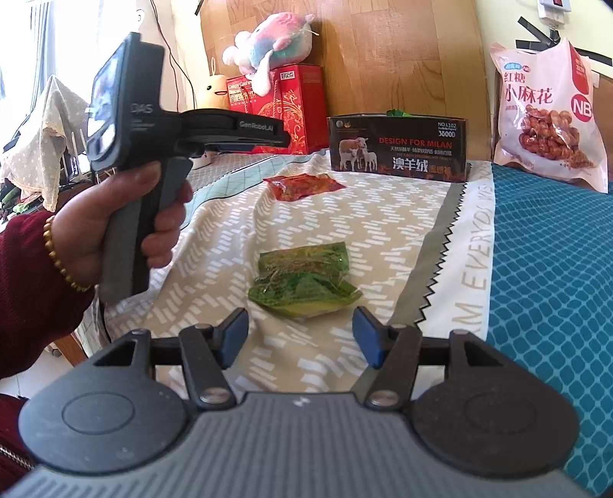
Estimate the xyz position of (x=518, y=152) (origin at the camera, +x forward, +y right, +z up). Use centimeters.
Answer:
(34.2, 35.1, 15.3)

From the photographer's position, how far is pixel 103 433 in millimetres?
38

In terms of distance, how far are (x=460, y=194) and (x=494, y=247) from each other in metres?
0.120

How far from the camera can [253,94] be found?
1.865ft

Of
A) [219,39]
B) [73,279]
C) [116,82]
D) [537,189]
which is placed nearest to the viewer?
[116,82]

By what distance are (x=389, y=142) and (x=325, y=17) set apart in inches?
15.56

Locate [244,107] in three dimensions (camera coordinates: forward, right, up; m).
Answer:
(0.598, -0.132, 0.325)

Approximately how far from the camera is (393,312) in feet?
0.530

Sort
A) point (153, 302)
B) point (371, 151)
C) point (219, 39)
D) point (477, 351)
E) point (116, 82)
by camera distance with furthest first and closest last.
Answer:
point (219, 39) > point (371, 151) > point (153, 302) > point (116, 82) > point (477, 351)

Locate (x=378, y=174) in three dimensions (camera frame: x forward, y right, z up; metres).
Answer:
(0.383, 0.108, 0.102)

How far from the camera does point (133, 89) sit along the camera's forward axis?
0.427 feet

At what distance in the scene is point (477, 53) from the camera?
0.355 m

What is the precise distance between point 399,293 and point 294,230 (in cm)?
12.6

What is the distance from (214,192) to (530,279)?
0.370 meters

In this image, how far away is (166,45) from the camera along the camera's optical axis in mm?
707

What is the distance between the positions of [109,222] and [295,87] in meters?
0.478

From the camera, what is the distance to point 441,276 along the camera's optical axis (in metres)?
0.178

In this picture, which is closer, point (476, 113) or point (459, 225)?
point (459, 225)

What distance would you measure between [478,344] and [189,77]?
1044 mm

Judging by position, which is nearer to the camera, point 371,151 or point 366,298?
point 366,298

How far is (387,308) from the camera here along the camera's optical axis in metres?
0.166

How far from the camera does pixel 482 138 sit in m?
0.454

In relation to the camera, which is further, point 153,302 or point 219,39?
point 219,39
